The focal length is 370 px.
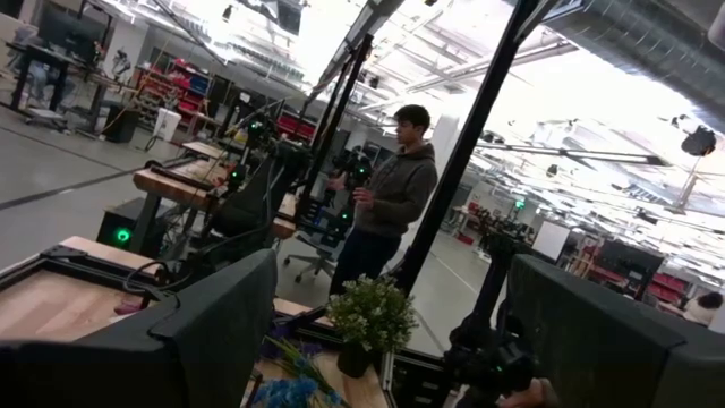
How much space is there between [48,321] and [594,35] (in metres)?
3.100

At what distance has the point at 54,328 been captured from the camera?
590 millimetres

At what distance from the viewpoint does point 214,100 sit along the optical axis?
200.36 inches

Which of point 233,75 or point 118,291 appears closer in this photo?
point 118,291

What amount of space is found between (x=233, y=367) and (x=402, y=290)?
29.62 inches

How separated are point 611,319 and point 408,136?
2.241 m

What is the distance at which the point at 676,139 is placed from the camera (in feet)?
12.981

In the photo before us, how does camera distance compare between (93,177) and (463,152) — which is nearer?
(463,152)

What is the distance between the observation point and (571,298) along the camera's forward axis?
8.0cm

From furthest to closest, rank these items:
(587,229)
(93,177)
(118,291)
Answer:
1. (587,229)
2. (93,177)
3. (118,291)

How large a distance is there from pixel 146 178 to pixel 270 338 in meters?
1.274

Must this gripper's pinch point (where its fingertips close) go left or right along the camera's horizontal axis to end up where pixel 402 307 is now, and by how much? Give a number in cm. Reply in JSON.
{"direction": "right", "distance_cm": 7.0}

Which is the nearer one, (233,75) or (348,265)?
(348,265)

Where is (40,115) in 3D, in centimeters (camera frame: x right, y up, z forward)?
(-413.0, 116.9, 462.1)

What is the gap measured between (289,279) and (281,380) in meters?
2.624

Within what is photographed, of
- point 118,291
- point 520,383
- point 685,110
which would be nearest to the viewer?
point 520,383

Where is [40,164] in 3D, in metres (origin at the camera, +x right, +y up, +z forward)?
(-3.139, 0.406, 3.511)

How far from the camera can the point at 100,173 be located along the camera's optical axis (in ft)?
12.915

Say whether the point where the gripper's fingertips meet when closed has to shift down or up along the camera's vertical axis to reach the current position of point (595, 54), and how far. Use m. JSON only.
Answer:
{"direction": "up", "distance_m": 1.124}

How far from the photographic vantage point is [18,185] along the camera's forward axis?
2.936 m

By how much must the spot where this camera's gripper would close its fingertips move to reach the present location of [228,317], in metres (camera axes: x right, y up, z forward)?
(-0.039, -0.004, -0.033)

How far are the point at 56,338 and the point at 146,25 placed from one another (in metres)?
5.721

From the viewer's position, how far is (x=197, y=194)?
1.710 meters

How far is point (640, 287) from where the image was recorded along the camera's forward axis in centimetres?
344.0

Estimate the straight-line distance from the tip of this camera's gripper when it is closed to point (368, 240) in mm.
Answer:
2098

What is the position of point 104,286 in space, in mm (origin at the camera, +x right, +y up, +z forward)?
(-537, -164, 750)

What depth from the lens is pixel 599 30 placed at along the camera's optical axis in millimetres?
2424
